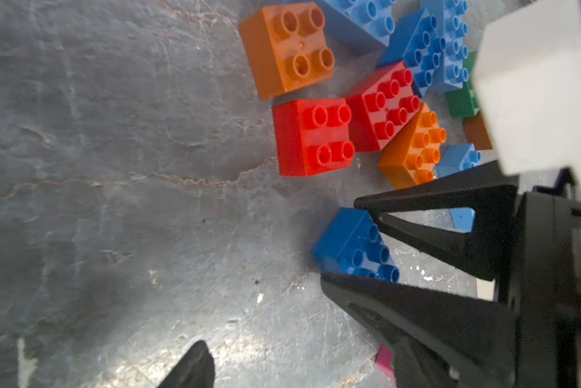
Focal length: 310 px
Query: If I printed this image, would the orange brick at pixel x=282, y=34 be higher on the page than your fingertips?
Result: yes
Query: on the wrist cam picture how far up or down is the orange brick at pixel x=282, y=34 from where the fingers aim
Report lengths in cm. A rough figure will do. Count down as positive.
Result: -8
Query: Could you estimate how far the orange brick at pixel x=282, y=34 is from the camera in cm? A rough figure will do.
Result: 12
